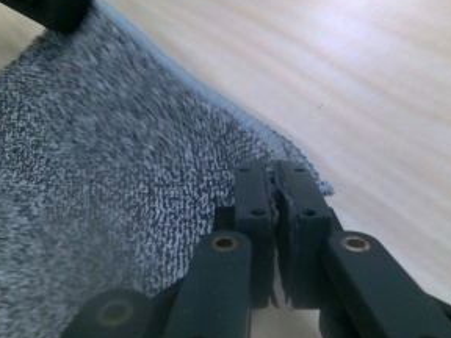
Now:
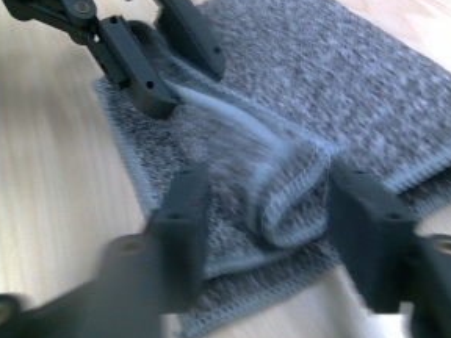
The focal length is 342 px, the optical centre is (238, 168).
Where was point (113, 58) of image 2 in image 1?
moved
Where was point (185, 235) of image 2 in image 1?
moved
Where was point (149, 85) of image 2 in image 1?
moved
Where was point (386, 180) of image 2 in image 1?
moved
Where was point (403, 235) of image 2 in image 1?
on the gripper
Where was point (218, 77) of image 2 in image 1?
moved
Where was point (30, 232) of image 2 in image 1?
out of view
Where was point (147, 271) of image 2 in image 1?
on the gripper
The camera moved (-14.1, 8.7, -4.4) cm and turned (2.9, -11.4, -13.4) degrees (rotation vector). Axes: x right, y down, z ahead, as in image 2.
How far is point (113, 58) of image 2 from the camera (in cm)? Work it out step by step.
Match in image 1: it moved, so can't triangulate
Depth by eye ≈ 12.7 cm
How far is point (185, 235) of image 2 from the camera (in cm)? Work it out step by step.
Match in image 1: it moved, so can't triangulate
Depth by eye ≈ 7.5 cm
